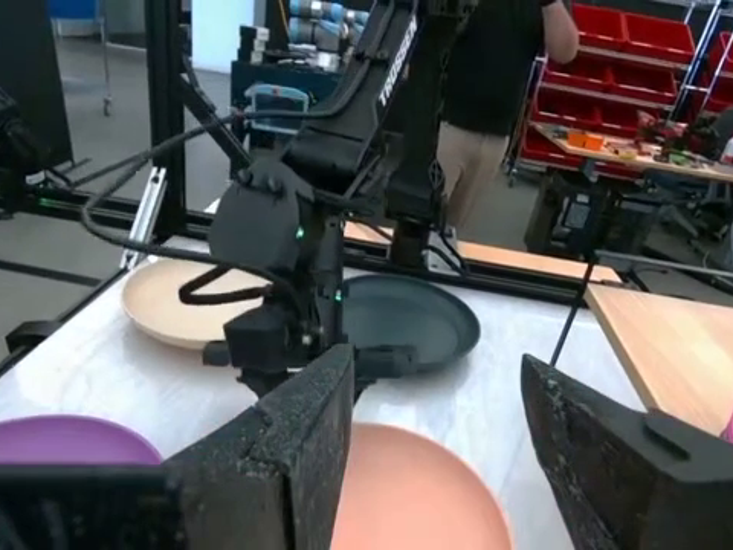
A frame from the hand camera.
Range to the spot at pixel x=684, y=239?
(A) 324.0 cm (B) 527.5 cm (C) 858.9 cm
A
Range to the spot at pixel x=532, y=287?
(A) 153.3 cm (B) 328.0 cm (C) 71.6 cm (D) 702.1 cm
C
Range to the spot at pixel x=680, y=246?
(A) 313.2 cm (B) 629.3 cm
A
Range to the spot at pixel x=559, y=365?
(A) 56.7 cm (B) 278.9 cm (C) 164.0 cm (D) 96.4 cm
A
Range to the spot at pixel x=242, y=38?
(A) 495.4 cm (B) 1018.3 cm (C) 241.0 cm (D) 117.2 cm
C
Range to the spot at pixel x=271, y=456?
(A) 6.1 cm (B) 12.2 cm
A
